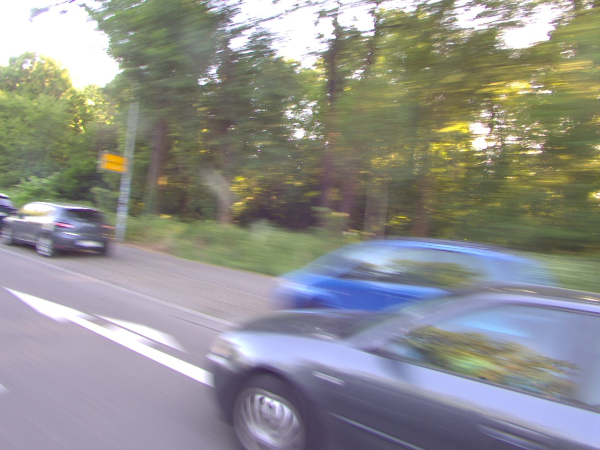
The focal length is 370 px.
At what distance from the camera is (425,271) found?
4772 mm

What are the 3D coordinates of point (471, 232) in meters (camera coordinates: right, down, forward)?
(5.60, 0.24, 12.03)

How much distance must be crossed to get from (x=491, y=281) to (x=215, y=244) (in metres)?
11.7

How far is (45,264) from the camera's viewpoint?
9.26 m

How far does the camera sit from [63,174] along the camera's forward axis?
855 inches

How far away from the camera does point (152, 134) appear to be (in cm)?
1915

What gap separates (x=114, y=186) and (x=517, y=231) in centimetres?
1885

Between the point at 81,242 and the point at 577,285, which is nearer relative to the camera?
the point at 577,285

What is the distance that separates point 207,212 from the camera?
93.6ft

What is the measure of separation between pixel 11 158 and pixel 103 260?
79.1ft

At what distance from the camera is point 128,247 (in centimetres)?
1450

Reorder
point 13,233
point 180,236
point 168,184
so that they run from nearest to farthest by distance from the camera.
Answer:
point 13,233
point 180,236
point 168,184

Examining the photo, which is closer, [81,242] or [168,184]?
[81,242]

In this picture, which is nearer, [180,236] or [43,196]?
[180,236]

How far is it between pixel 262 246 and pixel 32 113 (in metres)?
25.2

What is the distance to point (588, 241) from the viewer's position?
1008 centimetres

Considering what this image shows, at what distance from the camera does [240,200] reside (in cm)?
2721

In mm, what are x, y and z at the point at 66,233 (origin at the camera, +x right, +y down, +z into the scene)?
(-6247, 233, 9962)

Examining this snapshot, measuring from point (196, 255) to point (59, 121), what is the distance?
22060 mm

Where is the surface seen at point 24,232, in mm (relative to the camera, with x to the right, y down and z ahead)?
(-7955, 221, 10770)

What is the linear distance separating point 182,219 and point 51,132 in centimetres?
1580

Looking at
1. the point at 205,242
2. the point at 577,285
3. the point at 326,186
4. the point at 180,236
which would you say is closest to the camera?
the point at 577,285

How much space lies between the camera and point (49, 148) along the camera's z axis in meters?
27.3
